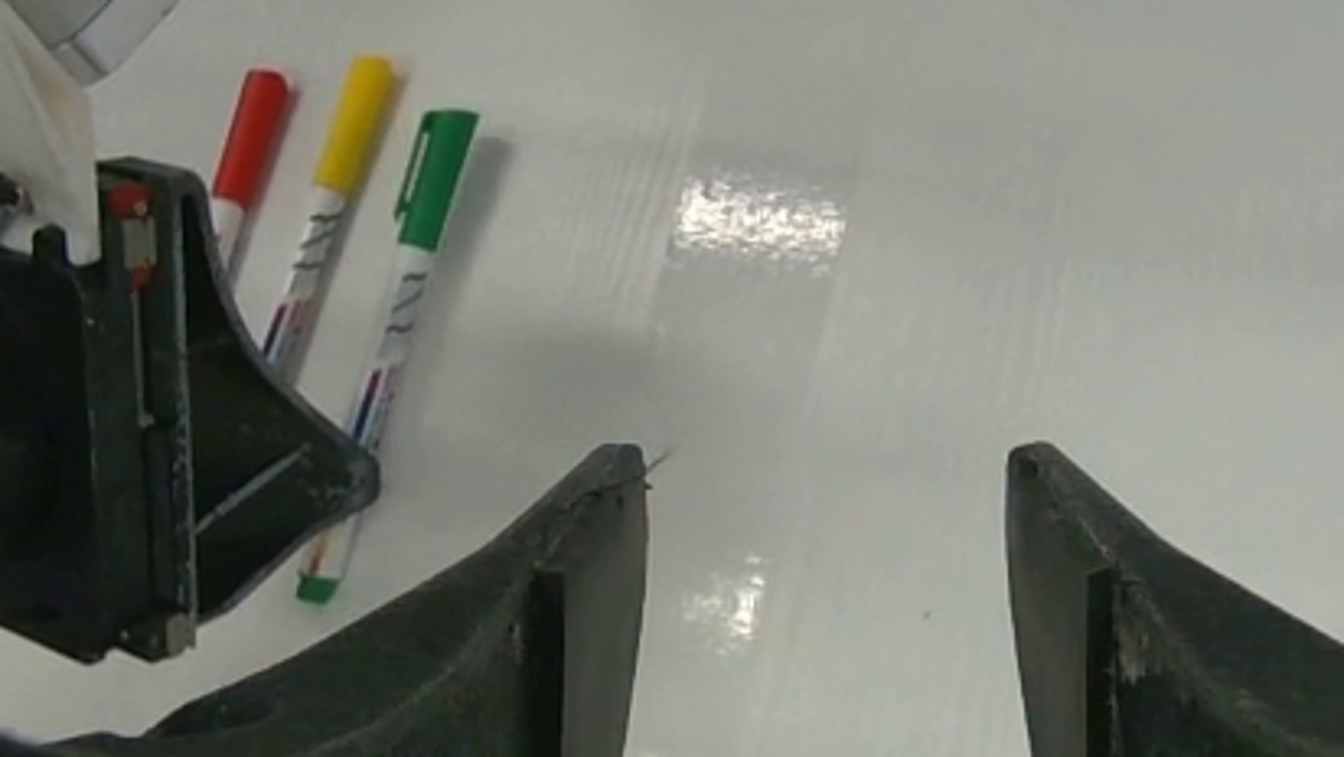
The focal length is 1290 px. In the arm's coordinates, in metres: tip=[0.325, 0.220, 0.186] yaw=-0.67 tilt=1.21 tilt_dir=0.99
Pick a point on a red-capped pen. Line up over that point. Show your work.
Red-capped pen: pixel (265, 92)
Going straight down, the gripper lands at: (999, 610)
Gap right in the image ~ -0.213 m
Gap up in the image ~ 0.156 m
Image right, in the arm's axes = (cos(yaw), sin(yaw)) = (cos(-0.67), sin(-0.67)) = (0.784, -0.621)
Image up, in the arm's axes = (-sin(yaw), cos(yaw)) = (0.621, 0.784)
Move = gap right * image right + gap up * image up = -0.213 * (0.784, -0.621) + 0.156 * (0.621, 0.784) = (-0.070, 0.255) m
Goal = tip + move = (0.325, 0.220) + (-0.070, 0.255) = (0.255, 0.475) m
Length of the move = sqrt((-0.070)**2 + 0.255**2) = 0.264 m
Already lined up (within 0.02 m)? 0.264 >= 0.02, so no
